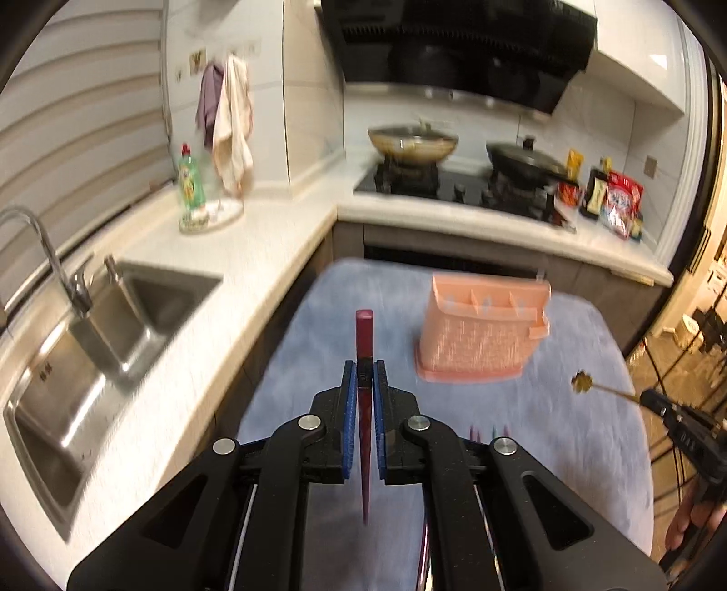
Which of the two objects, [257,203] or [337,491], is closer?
[337,491]

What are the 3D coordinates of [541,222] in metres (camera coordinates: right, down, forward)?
(0.567, -0.232, 0.744)

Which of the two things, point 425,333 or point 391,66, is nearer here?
point 425,333

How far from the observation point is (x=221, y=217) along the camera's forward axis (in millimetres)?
679

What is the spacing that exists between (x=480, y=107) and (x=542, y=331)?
1.06 m

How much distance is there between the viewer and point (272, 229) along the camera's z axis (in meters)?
0.63

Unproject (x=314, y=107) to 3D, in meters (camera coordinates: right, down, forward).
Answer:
(-0.167, -0.626, 0.775)

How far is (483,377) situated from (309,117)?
33.94 inches

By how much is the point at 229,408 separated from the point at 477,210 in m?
0.79

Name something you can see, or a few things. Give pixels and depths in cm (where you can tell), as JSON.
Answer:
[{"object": "blue mat", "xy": [568, 454], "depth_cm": 28.1}, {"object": "white counter", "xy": [204, 318], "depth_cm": 39.9}, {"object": "dark red chopstick", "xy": [364, 345], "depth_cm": 11.4}, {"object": "steel sink", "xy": [91, 363]}, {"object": "tap", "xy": [56, 264]}, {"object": "pink perforated utensil holder", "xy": [481, 334], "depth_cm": 33.1}]

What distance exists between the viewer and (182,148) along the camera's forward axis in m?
0.65

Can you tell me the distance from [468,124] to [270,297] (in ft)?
3.60

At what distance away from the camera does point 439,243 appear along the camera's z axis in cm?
77.0

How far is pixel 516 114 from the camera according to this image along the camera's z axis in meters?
0.90

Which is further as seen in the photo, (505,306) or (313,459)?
(505,306)

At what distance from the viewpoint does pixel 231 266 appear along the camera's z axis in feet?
1.69

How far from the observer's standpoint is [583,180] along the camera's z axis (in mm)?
967

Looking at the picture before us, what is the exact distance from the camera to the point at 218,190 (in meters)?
0.78
